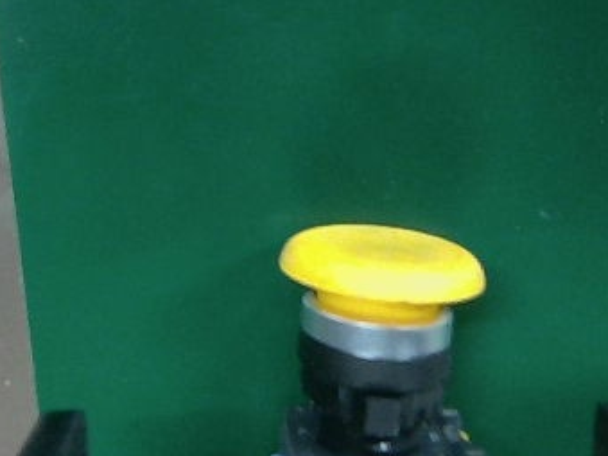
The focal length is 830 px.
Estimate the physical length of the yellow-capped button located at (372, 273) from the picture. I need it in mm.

Around 40 mm long.

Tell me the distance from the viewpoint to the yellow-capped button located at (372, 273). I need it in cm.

Depth: 15.3 cm.

